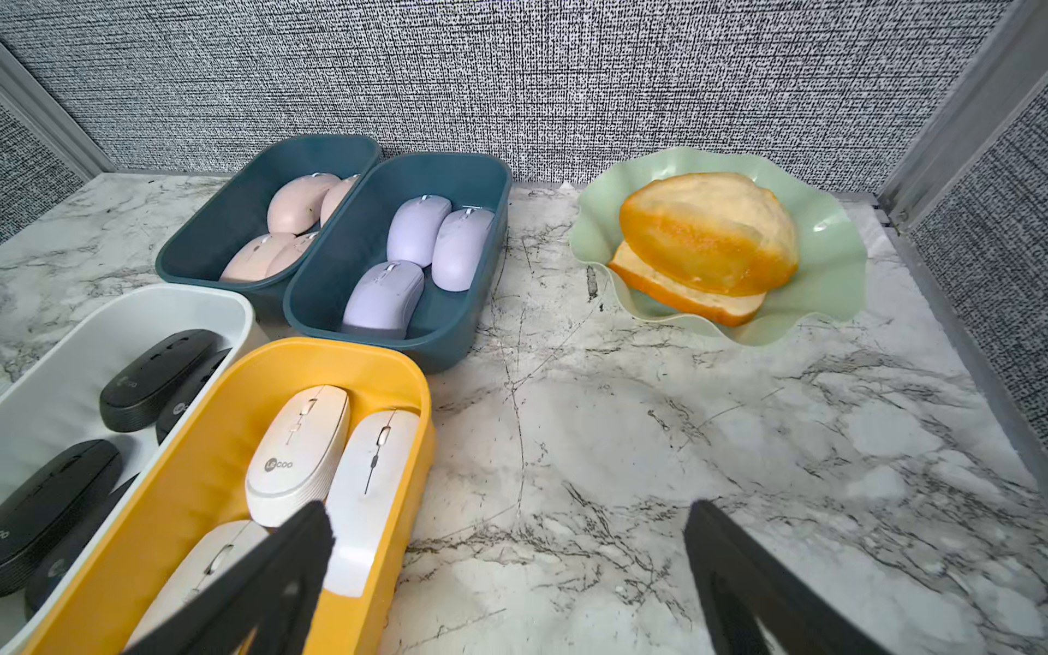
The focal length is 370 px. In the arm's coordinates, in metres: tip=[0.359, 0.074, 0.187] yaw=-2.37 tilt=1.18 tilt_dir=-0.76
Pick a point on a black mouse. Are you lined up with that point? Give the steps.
Black mouse: pixel (136, 394)
Where the gripper would land, going straight down: (537, 606)
Offset right in the image ≈ -0.326 m
Offset up in the image ≈ 0.128 m
Image right, in the arm's axes = (cos(yaw), sin(yaw)) = (cos(-2.37), sin(-2.37)) = (-0.717, -0.697)
Image up, in the arm's axes = (-sin(yaw), cos(yaw)) = (0.697, -0.717)
Move = offset right * image right + offset up * image up = -0.326 * (-0.717, -0.697) + 0.128 * (0.697, -0.717) = (0.323, 0.135) m
New position = tip + move = (0.359, 0.074) + (0.323, 0.135) = (0.682, 0.209) m
Length of the move = sqrt(0.323^2 + 0.135^2) = 0.350 m
Lined up (within 0.02 m)? 0.350 >= 0.02, so no
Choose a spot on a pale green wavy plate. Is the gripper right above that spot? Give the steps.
Pale green wavy plate: pixel (824, 290)
Where the gripper would land, going straight down: (537, 606)
Offset right in the image ≈ 0.227 m
Offset up in the image ≈ 0.179 m
Image right, in the arm's axes = (cos(yaw), sin(yaw)) = (cos(-2.37), sin(-2.37)) = (-0.717, -0.697)
Image up, in the arm's axes = (-sin(yaw), cos(yaw)) = (0.697, -0.717)
Move = offset right * image right + offset up * image up = 0.227 * (-0.717, -0.697) + 0.179 * (0.697, -0.717) = (-0.038, -0.287) m
New position = tip + move = (0.359, 0.074) + (-0.038, -0.287) = (0.321, -0.213) m
Length of the move = sqrt((-0.038)^2 + (-0.287)^2) = 0.290 m
Lined up (within 0.02 m)? 0.290 >= 0.02, so no
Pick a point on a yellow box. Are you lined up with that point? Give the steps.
Yellow box: pixel (191, 492)
Where the gripper would land, going straight down: (537, 606)
Offset right in the image ≈ -0.228 m
Offset up in the image ≈ 0.053 m
Image right, in the arm's axes = (cos(yaw), sin(yaw)) = (cos(-2.37), sin(-2.37)) = (-0.717, -0.697)
Image up, in the arm's axes = (-sin(yaw), cos(yaw)) = (0.697, -0.717)
Move = offset right * image right + offset up * image up = -0.228 * (-0.717, -0.697) + 0.053 * (0.697, -0.717) = (0.200, 0.121) m
New position = tip + move = (0.359, 0.074) + (0.200, 0.121) = (0.559, 0.195) m
Length of the move = sqrt(0.200^2 + 0.121^2) = 0.234 m
Lined up (within 0.02 m)? 0.234 >= 0.02, so no
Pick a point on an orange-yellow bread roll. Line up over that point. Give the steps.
Orange-yellow bread roll: pixel (711, 230)
Where the gripper would land, going straight down: (537, 606)
Offset right in the image ≈ 0.146 m
Offset up in the image ≈ 0.213 m
Image right, in the arm's axes = (cos(yaw), sin(yaw)) = (cos(-2.37), sin(-2.37)) = (-0.717, -0.697)
Image up, in the arm's axes = (-sin(yaw), cos(yaw)) = (0.697, -0.717)
Move = offset right * image right + offset up * image up = 0.146 * (-0.717, -0.697) + 0.213 * (0.697, -0.717) = (0.044, -0.254) m
New position = tip + move = (0.359, 0.074) + (0.044, -0.254) = (0.403, -0.180) m
Length of the move = sqrt(0.044^2 + (-0.254)^2) = 0.258 m
Already lined up (within 0.02 m)? 0.258 >= 0.02, so no
